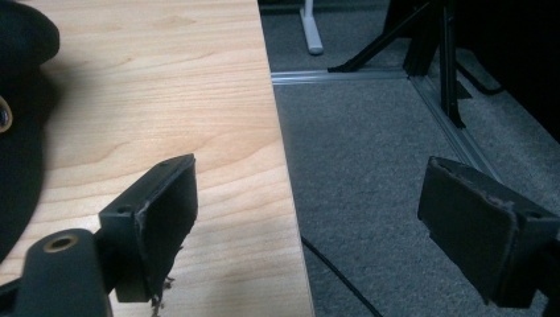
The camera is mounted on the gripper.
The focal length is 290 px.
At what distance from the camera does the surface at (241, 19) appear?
27.6 centimetres
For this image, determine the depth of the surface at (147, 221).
6.5 centimetres
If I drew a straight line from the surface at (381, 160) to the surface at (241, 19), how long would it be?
85.8 centimetres
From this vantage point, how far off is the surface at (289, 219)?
13.1 centimetres
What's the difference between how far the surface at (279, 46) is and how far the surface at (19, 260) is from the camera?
139.3 centimetres
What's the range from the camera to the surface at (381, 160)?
102.2 centimetres
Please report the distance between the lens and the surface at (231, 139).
16.7 centimetres
